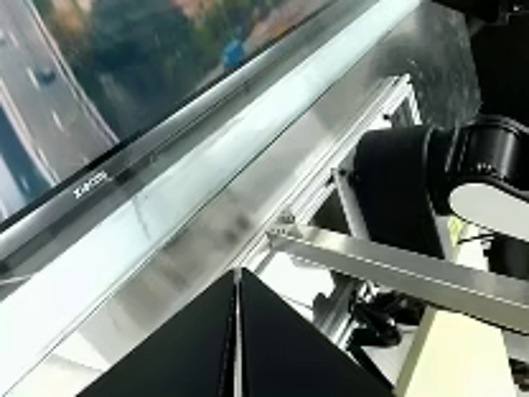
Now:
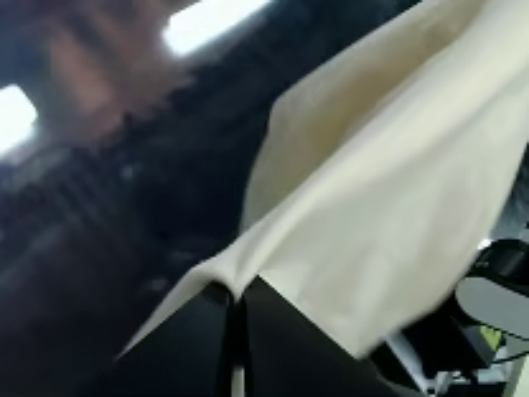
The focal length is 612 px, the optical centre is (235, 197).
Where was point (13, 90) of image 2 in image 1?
out of view
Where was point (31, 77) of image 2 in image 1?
out of view
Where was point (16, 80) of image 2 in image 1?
out of view
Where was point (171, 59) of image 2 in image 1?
out of view
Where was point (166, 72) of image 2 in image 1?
out of view
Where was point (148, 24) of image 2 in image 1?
out of view
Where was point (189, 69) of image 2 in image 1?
out of view
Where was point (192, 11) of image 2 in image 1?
out of view
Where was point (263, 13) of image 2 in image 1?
out of view
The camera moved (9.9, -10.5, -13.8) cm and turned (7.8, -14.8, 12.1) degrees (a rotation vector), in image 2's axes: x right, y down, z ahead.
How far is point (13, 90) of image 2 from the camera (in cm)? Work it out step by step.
Same point in image 1: out of view, so can't triangulate
Estimated depth ≈ 54.4 cm
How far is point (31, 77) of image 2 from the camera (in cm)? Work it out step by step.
Same point in image 1: out of view, so can't triangulate
Estimated depth ≈ 56.1 cm
